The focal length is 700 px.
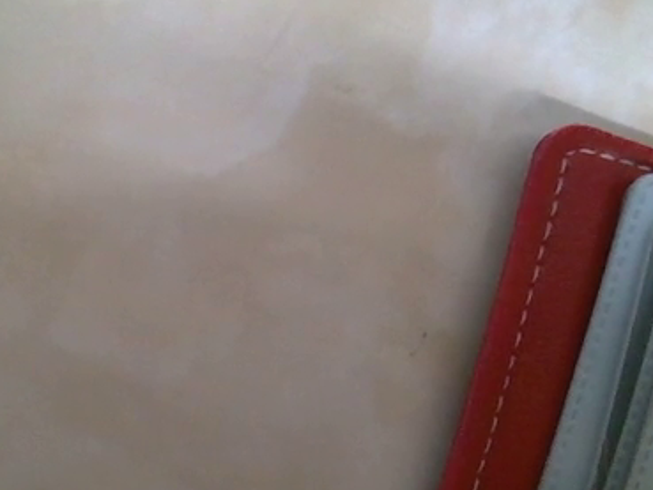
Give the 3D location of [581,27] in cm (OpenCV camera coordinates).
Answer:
(3.4, -2.9, 10.3)

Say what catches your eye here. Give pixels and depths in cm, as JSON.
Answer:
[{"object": "bare pale marbled table", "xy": [110, 276], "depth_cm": 8.9}]

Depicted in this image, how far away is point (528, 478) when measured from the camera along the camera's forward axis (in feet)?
0.323

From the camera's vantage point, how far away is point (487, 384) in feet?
0.321

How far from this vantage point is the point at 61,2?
0.086m

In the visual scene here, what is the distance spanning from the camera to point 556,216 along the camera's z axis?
0.098 m

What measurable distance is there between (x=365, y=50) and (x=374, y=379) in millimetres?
44

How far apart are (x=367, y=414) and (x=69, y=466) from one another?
42 millimetres

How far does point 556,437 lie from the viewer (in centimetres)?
9.8

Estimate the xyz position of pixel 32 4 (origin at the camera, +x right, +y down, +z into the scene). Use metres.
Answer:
(-0.037, -0.030, 0.085)

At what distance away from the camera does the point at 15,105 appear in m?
0.085

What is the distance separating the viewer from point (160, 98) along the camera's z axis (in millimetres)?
89

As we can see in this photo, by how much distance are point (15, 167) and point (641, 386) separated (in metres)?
0.087

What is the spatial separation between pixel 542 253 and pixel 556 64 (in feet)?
0.086

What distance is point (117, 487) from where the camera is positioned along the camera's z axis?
0.091 metres
